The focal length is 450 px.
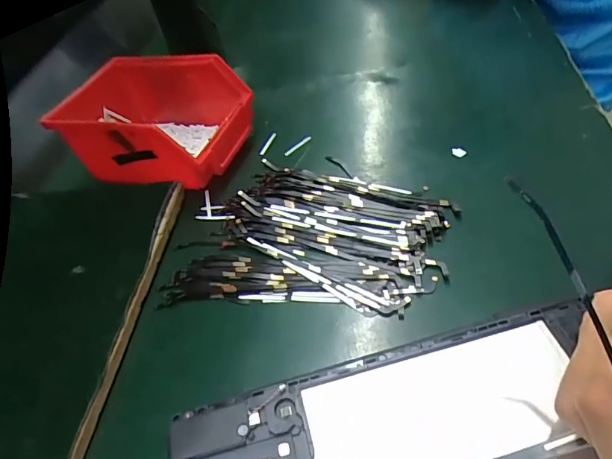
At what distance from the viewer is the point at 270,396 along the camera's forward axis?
22.3cm

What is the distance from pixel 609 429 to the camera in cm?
15.0

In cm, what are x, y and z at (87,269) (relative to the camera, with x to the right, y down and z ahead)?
(-15.6, 2.9, 32.1)

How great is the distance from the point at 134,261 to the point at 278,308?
0.107 metres

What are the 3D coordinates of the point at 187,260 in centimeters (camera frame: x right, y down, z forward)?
(-8.6, 2.3, 32.7)

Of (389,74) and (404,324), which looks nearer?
(404,324)

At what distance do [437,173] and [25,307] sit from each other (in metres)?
0.321

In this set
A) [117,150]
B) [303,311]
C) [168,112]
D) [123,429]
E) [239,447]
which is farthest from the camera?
[168,112]

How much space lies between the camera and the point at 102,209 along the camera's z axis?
355mm

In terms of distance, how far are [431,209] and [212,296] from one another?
0.167 m

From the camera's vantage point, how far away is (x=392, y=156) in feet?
1.228

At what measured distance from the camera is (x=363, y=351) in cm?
26.4

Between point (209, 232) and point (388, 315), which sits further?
point (209, 232)

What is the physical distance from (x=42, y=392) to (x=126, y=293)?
73 millimetres

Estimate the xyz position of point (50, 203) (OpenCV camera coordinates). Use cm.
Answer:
(-21.3, -2.1, 37.5)

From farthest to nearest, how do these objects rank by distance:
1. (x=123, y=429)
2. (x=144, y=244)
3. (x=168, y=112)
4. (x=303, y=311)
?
(x=168, y=112) > (x=144, y=244) > (x=303, y=311) > (x=123, y=429)

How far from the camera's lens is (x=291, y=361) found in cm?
26.4

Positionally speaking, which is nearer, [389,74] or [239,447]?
[239,447]

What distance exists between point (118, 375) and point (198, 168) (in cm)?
15.7

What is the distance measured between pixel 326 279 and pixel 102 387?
147 millimetres

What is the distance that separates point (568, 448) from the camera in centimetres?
19.1

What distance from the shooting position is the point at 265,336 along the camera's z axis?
279 millimetres

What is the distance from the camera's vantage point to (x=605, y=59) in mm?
682
